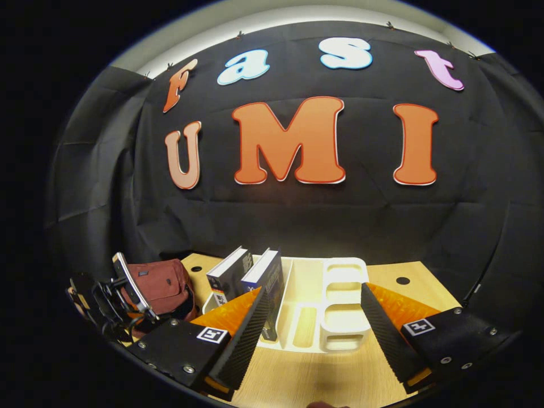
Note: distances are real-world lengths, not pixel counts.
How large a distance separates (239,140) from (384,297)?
0.580 metres

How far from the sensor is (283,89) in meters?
0.462

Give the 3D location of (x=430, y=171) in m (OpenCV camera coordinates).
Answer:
(0.451, -0.115, 0.371)

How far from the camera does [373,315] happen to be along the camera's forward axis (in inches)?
3.45

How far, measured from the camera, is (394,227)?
1.558 feet

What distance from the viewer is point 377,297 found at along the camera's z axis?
0.097 m

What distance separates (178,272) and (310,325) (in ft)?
1.425

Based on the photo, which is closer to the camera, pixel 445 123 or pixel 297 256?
pixel 445 123

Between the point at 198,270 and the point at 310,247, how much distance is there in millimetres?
502

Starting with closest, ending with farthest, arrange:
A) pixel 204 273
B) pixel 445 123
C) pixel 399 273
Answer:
pixel 445 123 < pixel 399 273 < pixel 204 273

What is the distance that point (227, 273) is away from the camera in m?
0.291

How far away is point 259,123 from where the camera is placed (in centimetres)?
50.3

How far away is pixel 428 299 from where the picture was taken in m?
0.312

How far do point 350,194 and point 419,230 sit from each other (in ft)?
0.951

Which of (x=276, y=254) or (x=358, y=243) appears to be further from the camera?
(x=358, y=243)

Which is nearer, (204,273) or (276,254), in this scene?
(276,254)

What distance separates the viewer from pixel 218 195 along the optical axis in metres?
0.654

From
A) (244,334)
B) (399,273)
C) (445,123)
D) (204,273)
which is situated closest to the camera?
(244,334)

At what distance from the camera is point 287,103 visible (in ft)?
1.522

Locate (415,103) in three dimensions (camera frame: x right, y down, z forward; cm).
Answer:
(39.4, -34.7, 33.0)

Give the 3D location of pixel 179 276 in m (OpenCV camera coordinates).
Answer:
(-0.308, 0.250, 0.486)

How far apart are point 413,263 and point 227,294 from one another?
0.680 metres

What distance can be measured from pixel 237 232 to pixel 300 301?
14.55 inches
